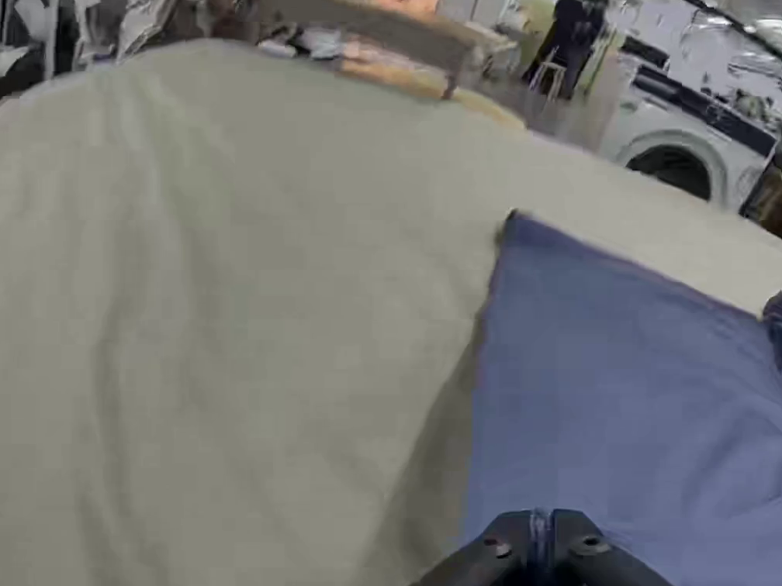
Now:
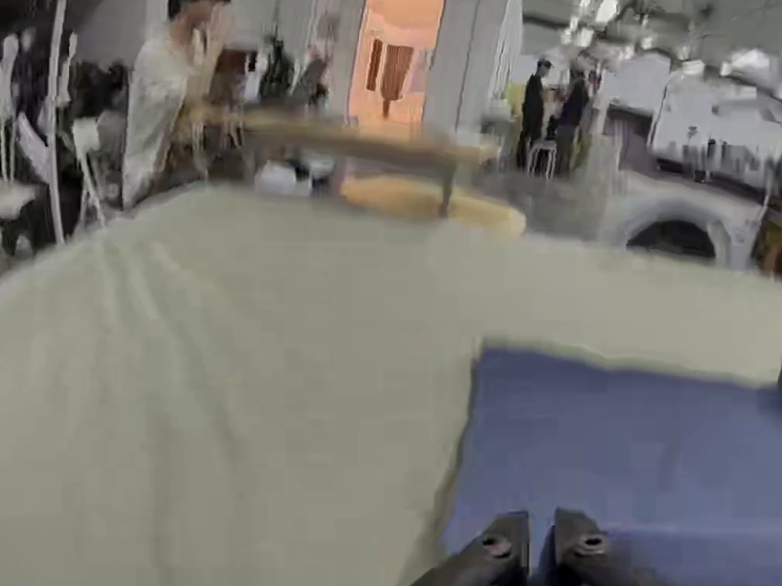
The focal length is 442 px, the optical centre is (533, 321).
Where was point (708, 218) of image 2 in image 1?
[711, 156]
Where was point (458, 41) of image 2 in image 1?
out of view
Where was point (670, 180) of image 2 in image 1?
[679, 111]
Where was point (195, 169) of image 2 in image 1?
[197, 28]
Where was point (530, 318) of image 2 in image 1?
[532, 201]
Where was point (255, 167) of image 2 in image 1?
[258, 37]
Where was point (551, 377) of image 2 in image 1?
[553, 255]
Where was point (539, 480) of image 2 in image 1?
[536, 346]
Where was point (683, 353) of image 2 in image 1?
[679, 267]
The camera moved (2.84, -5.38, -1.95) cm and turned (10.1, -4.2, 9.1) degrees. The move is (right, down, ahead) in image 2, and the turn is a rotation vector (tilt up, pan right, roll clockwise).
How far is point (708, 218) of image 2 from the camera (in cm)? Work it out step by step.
In image 1: (711, 156)
Lens distortion: too large to triangulate
Depth by eye ≈ 143.1 cm
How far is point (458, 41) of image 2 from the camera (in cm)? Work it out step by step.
In image 1: out of view, so can't triangulate
Depth by eye ≈ 513.2 cm
